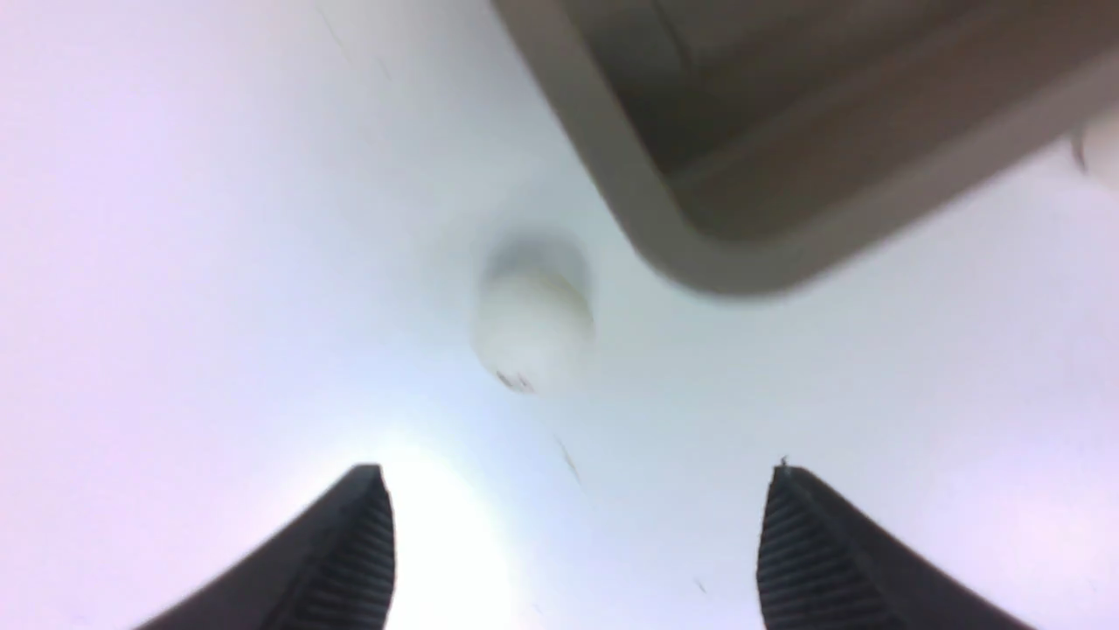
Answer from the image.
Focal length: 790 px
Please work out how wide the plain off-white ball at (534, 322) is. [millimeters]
About 43 mm.
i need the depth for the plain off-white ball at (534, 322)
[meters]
About 0.274 m.
